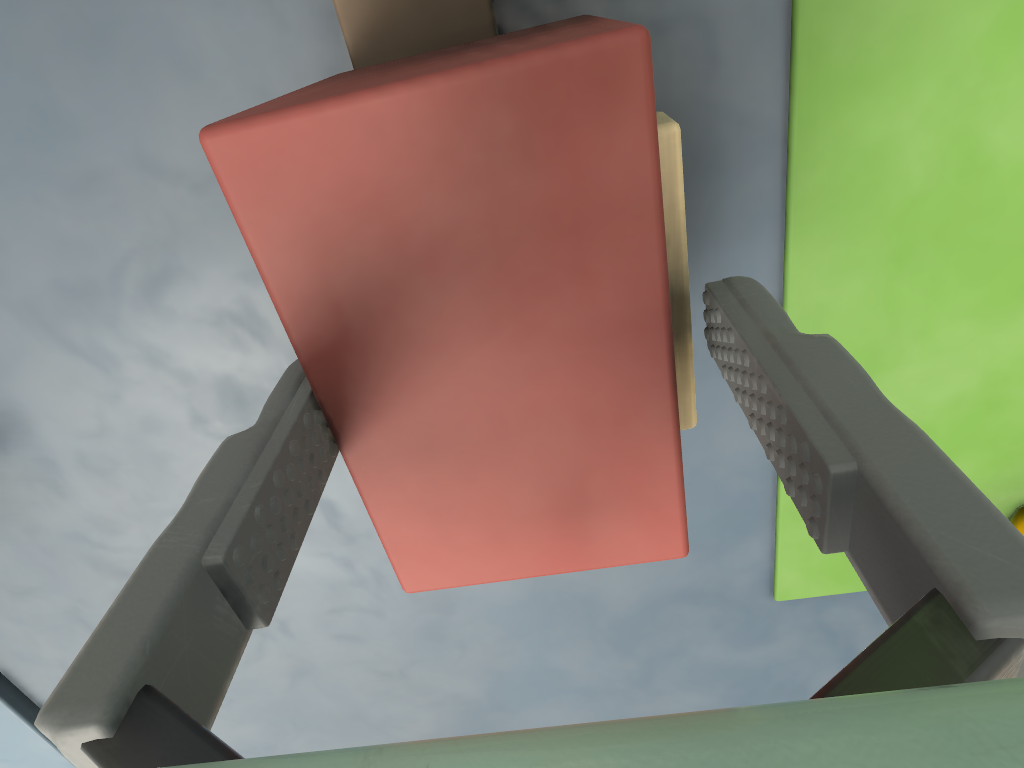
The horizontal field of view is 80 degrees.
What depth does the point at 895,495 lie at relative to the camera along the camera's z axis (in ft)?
0.224

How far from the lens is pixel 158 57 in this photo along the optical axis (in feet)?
0.578

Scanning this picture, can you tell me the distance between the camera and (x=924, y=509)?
66 mm

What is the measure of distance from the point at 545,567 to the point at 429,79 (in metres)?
0.105

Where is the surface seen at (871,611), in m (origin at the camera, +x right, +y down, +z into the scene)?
(0.179, 0.113, 0.303)

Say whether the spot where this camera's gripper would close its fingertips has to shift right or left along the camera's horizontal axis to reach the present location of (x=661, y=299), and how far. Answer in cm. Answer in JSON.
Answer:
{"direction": "right", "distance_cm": 2.5}

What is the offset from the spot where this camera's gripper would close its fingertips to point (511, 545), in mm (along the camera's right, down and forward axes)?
(-2, 45, 5)

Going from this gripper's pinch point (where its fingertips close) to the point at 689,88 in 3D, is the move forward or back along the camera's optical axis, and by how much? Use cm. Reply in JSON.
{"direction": "forward", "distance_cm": 4.4}

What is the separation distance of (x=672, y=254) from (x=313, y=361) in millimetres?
74

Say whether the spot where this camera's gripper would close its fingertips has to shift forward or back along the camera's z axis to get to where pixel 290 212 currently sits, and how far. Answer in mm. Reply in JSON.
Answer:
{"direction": "back", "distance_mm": 36}

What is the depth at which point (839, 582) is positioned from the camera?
0.938 ft

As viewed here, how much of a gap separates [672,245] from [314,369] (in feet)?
0.246

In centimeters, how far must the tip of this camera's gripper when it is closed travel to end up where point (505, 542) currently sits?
4.4

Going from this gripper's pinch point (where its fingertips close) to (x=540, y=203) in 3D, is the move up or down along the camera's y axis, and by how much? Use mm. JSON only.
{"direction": "up", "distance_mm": 21}

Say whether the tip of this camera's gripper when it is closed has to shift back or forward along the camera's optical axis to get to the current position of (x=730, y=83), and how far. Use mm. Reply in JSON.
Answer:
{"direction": "forward", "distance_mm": 43}

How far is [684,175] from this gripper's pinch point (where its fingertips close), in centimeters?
9.7

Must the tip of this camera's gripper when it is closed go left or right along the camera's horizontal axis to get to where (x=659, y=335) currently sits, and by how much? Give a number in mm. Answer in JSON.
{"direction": "right", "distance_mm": 25}

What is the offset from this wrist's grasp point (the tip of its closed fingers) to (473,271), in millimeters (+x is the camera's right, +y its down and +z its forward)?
(-8, -11, -31)

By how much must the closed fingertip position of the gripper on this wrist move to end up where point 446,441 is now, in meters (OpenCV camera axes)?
(-0.015, 0.020, -0.011)

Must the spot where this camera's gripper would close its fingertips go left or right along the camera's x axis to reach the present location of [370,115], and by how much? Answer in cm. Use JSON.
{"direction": "left", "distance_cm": 2.3}
